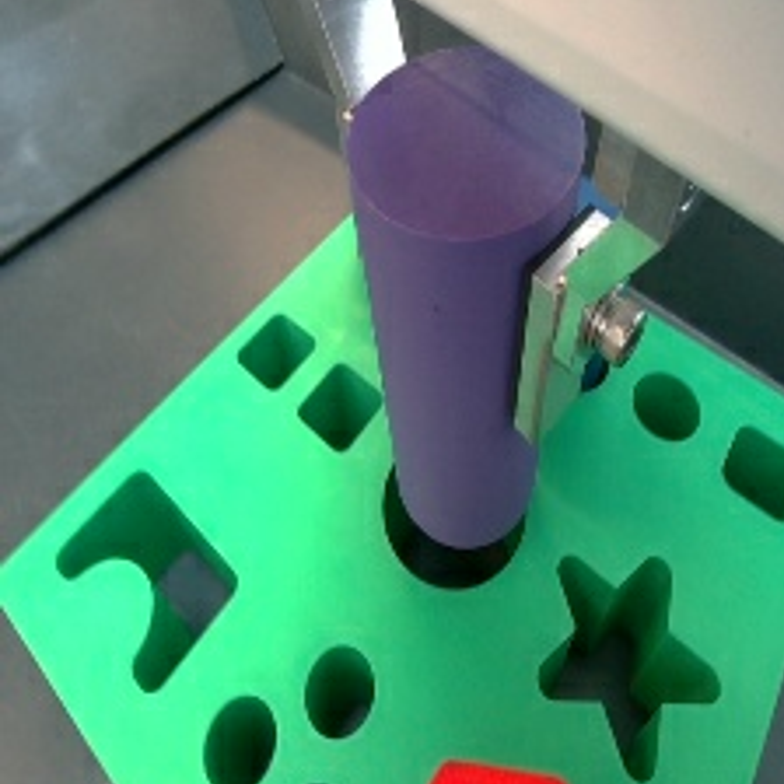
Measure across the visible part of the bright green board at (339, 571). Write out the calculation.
True size ≈ 24.6 cm
Edges: (79, 492), (772, 705)
Size in pixels = √((772 - 79)² + (705 - 492)²) = 725 px
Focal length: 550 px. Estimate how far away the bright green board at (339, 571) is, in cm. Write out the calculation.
Distance from the camera = focal length · true size / size in pixels = 550 · 24.6 / 725 = 18.7 cm
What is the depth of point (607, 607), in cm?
19.2
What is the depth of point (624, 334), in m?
0.107
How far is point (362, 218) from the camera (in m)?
0.116
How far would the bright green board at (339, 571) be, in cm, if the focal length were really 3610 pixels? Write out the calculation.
Distance from the camera = focal length · true size / size in pixels = 3610 · 24.6 / 725 = 122.5 cm
